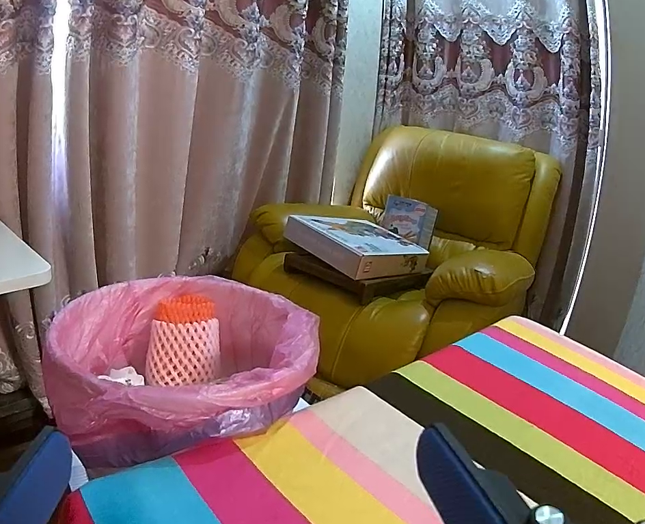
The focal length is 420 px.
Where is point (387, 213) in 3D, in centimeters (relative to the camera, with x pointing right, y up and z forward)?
(24.0, 17.8, 152.3)

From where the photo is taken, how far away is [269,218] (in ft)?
4.609

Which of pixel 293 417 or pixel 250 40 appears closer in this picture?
pixel 293 417

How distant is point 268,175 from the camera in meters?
1.604

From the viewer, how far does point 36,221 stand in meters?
0.848

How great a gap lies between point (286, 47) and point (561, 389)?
1462 mm

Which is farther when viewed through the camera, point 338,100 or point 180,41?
point 338,100

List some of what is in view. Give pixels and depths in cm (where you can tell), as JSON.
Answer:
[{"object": "white side table", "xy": [0, 266], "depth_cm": 46.7}, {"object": "yellow armchair", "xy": [451, 246]}]

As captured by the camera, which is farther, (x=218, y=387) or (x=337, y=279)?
(x=337, y=279)

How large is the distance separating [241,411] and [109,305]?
21.8cm

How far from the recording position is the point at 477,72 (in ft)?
5.656

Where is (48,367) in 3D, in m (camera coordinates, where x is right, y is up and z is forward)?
(-0.211, -0.079, 0.270)

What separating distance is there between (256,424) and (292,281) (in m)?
0.951

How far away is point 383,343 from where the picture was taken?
103.6 centimetres

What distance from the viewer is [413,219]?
145.4 centimetres

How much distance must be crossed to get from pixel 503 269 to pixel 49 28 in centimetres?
128.3

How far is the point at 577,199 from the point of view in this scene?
1.500 meters

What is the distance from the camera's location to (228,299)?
45.8 centimetres
